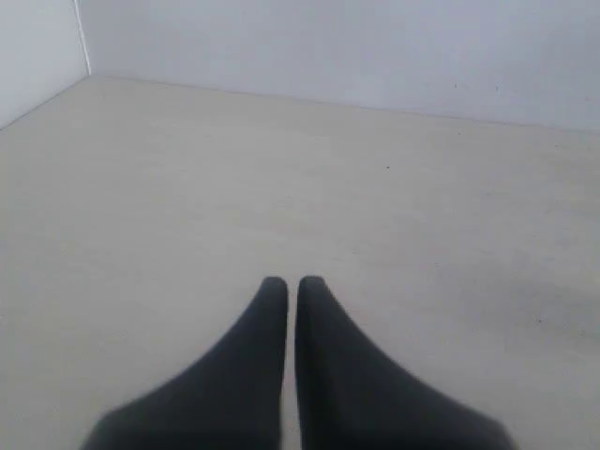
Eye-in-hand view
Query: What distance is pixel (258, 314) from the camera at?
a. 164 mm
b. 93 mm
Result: b
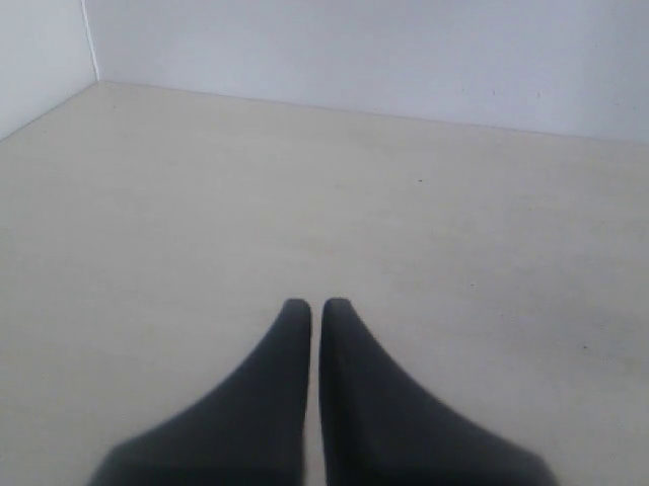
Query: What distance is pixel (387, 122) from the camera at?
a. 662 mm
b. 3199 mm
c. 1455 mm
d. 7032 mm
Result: a
